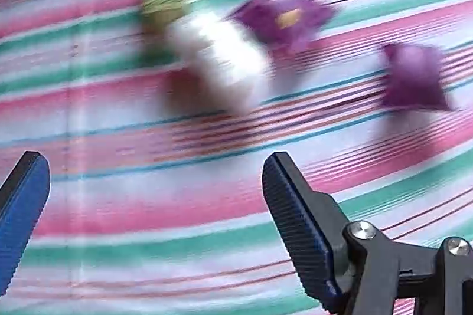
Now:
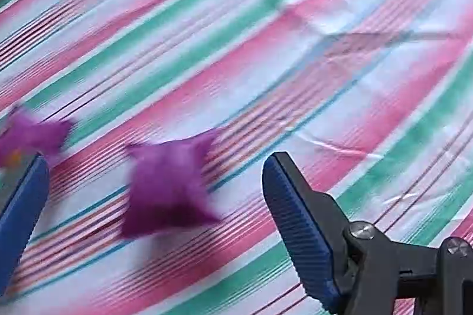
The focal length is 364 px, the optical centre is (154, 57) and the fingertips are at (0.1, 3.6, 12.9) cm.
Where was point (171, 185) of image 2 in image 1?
[428, 74]
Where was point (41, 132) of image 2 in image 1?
[309, 7]
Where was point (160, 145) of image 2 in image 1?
[416, 46]
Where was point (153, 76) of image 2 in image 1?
[393, 2]
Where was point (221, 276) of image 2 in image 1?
[430, 165]
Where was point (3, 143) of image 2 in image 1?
[271, 5]
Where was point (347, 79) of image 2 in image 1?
out of view
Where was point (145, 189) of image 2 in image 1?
[411, 71]
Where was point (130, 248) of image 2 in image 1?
[371, 123]
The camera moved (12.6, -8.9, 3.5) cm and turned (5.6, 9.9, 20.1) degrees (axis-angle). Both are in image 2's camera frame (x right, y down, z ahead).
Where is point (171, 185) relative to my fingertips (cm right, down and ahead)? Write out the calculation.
In image 1: (428, 74)
Lens distortion: too large to triangulate
Depth ≈ 16.8 cm
Right of the camera ≈ 0.8 cm
Down from the camera ≈ 6.2 cm
From the fingertips = (right, down, depth) - fingertips = (0.8, 6.2, 16.8) - (0.1, 3.6, 12.9) = (0.7, 2.6, 3.9) cm
Is that point where the fingertips would close? no
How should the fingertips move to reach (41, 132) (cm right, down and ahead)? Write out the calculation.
In image 1: (309, 7)
Lens distortion: too large to triangulate
Depth ≈ 21.9 cm
Right of the camera ≈ -7.1 cm
Down from the camera ≈ 4.7 cm
From the fingertips = (right, down, depth) - fingertips = (-7.1, 4.7, 21.9) - (0.1, 3.6, 12.9) = (-7.2, 1.1, 9.0) cm
Is that point where the fingertips would close? no
